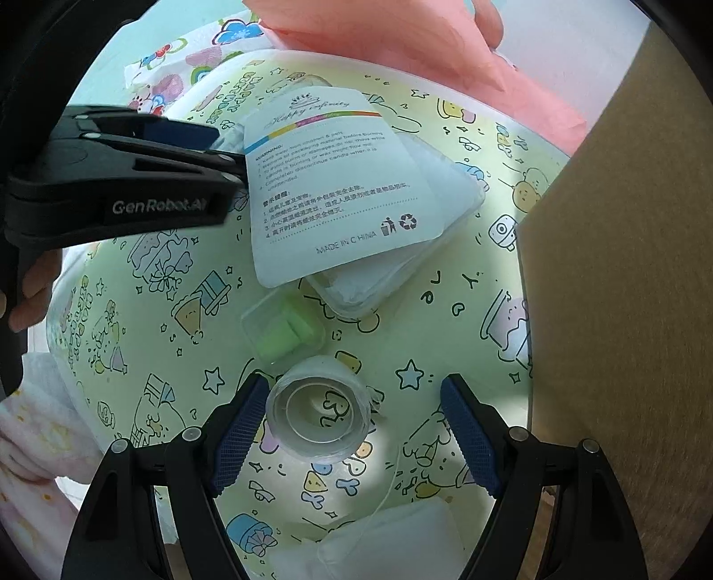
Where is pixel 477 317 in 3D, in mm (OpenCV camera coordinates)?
(57, 9, 122)

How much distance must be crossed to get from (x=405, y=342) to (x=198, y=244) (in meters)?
0.118

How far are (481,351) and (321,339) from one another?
75 millimetres

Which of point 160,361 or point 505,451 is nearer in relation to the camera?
point 505,451

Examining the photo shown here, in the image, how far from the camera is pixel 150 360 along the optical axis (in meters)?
0.113

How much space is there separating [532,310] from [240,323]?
0.463ft

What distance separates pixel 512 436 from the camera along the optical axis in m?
0.068

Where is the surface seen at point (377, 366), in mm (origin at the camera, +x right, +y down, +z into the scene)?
(9, 29, 119)

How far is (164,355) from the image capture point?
11.4 centimetres

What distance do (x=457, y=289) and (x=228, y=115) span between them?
0.197 meters

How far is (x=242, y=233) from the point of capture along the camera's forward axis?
0.132 meters

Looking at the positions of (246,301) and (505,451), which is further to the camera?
(246,301)

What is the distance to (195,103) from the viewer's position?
16.0 centimetres

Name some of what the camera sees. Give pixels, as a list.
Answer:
- clear packet (392, 540)
- brown cardboard box (623, 291)
- clear tape roll (318, 412)

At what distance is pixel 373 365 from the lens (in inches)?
4.67

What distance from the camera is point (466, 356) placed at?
0.118 m

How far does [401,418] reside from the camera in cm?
11.3
